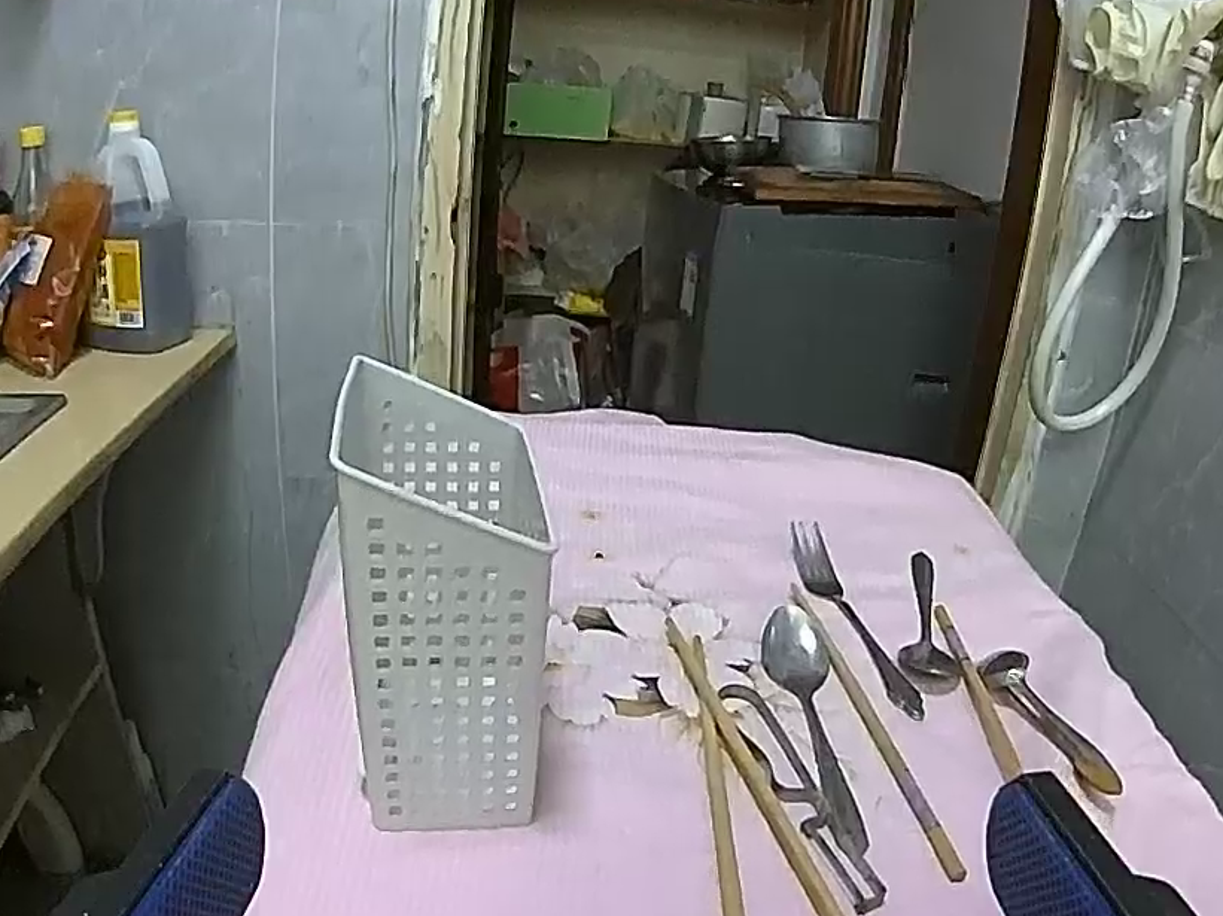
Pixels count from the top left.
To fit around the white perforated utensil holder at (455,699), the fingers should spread 71 mm.
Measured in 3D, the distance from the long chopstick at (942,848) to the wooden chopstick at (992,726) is 100 mm.
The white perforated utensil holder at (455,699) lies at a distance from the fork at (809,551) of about 330 mm.
